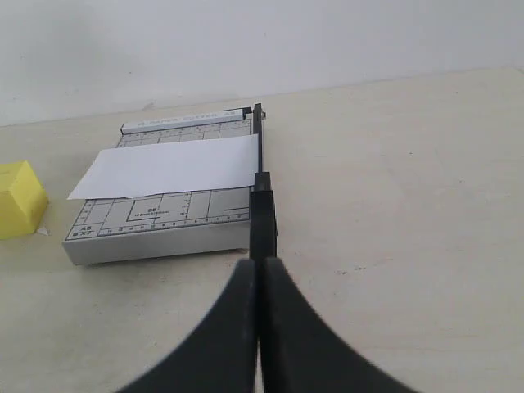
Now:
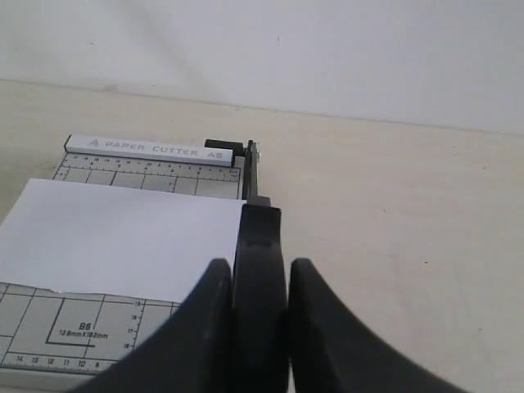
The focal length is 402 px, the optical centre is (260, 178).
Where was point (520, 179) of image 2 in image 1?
[490, 93]
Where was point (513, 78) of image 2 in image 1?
[459, 17]
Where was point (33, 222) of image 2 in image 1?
[106, 170]
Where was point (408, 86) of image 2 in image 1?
[377, 45]
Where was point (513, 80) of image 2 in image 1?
[460, 19]
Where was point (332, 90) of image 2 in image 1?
[317, 63]
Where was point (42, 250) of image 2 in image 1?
[115, 182]
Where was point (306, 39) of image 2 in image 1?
[286, 26]
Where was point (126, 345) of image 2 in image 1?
[182, 213]
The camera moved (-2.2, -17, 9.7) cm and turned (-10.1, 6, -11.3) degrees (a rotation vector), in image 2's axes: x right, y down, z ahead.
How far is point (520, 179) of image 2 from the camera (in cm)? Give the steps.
In image 1: (490, 93)
Lens distortion: small
With the camera's turn undone = (490, 93) rotated by (10.1, -6, 11.3) degrees = (464, 66)
Disparity in y = 66 - 179 = -113 px
Pixels from centre = 66 - 178 = -112 px
Depth = (focal length × move down - pixels from centre × move ahead) / disparity = (402 × (-17) - (-112) × 9.7) / (-113) = (-6834 - (-1086.4)) / (-113) = -5747.6 / (-113) = 50.9 cm
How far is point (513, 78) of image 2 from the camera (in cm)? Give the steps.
In image 1: (459, 17)
Lens distortion: small
With the camera's turn undone = (459, 17) rotated by (10.1, -6, 11.3) degrees = (458, -20)
Disparity in y = -20 - 78 = -98 px
Pixels from centre = -20 - 178 = -198 px
Depth = (focal length × move down - pixels from centre × move ahead) / disparity = (402 × (-17) - (-198) × 9.7) / (-98) = (-6834 - (-1920.6)) / (-98) = -4913.4 / (-98) = 50.1 cm
